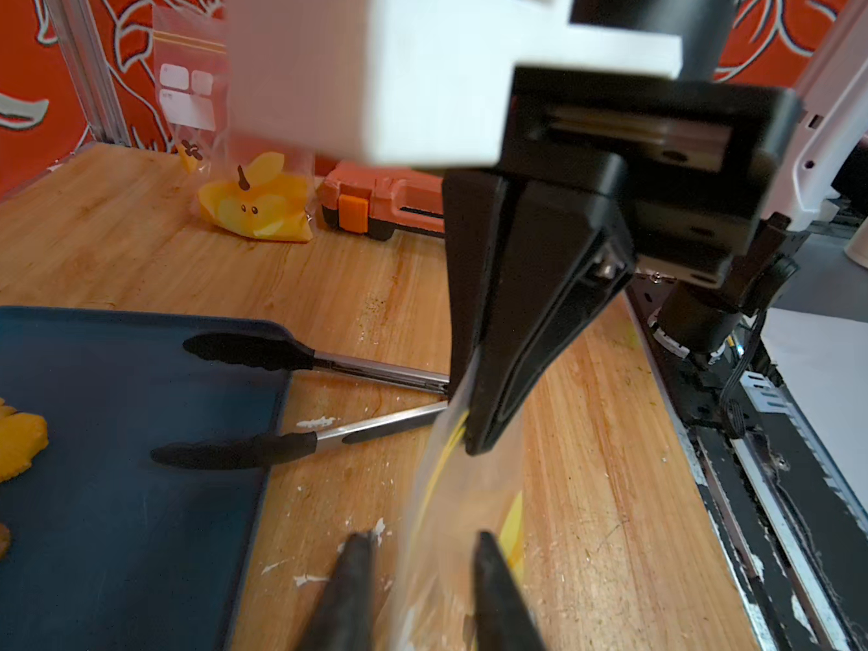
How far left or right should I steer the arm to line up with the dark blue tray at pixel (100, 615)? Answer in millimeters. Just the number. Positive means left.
171
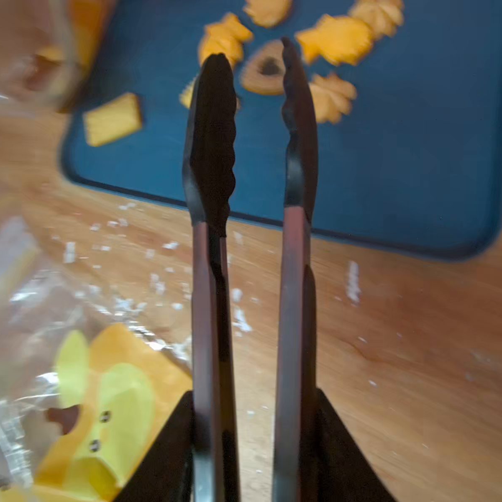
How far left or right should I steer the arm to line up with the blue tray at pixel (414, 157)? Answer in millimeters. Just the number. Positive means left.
-125
